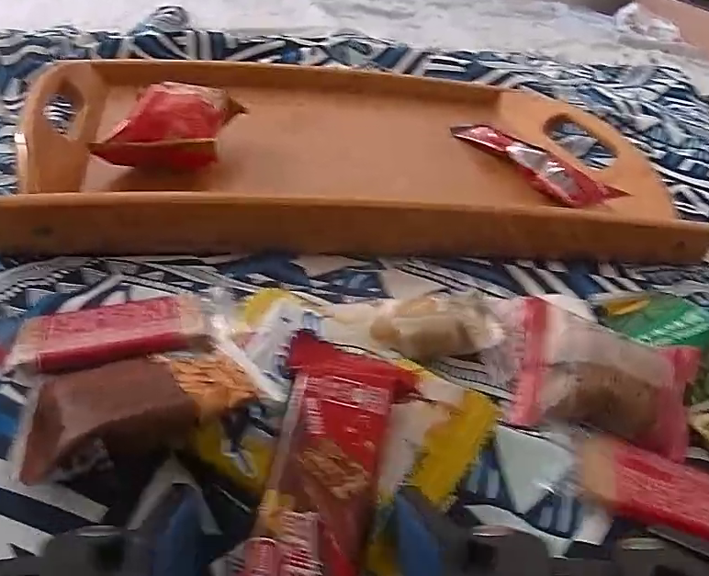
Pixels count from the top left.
Query: Say whether the red bag at pixel (172, 128) sits closer to the lens than the spot at (26, 83) does. True or false?
Result: true
Query: Depth of the red bar at pixel (319, 481) from the viewer? A rough figure will do.
Result: 153mm
Query: What's the camera's distance to the small red packet at pixel (539, 164)? A rough figure will do.
Result: 393mm
Query: The spot at (7, 127) or the spot at (572, 368): which one is farther away from the camera?
Result: the spot at (7, 127)
